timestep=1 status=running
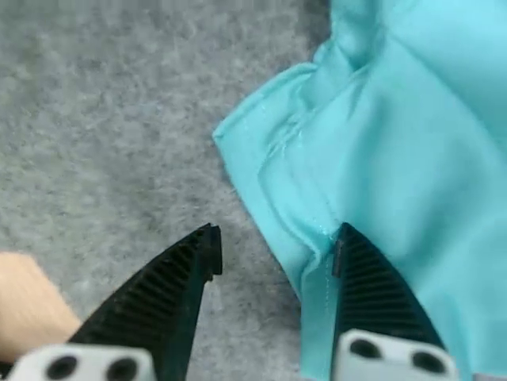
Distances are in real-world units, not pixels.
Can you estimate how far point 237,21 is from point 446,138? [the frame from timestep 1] Close to 6.3 cm.
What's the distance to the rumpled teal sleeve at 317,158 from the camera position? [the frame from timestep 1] 10.3 cm from the camera.
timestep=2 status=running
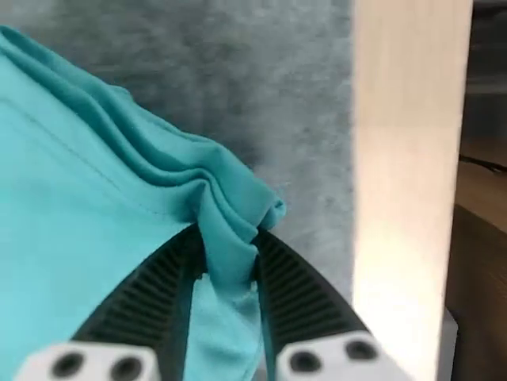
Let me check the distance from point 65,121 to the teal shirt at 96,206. Close to 3.3 cm.
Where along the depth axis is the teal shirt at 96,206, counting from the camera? Looks like 13.7 cm.
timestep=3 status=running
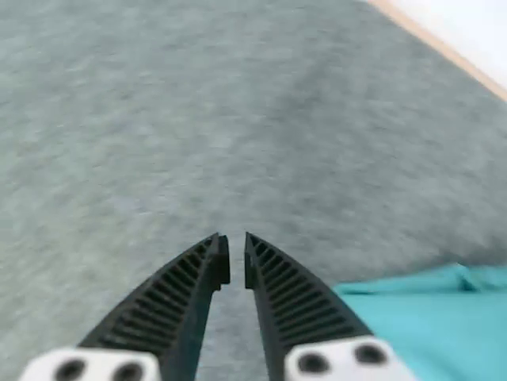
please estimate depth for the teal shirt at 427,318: Depth: 25.1 cm.
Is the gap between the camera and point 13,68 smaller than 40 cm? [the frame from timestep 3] yes
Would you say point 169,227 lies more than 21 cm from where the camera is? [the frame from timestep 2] no
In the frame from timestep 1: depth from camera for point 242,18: I'd estimate 9.2 cm.
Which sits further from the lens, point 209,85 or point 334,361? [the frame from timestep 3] Point 209,85, it's more distant.
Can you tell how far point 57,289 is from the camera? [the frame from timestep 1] Estimated at 14.5 cm.
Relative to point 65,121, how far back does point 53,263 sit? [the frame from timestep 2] Around 2.2 cm, I think.
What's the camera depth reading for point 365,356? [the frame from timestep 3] The depth is 7.7 cm.
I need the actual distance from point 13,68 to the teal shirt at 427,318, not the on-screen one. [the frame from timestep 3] Around 39.0 cm.
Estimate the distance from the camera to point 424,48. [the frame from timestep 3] Roughly 29.8 cm.
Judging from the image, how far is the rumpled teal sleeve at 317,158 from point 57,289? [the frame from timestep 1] ~11.6 cm
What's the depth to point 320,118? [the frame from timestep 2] It's 14.4 cm away.
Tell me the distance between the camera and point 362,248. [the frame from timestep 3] Roughly 26.9 cm.
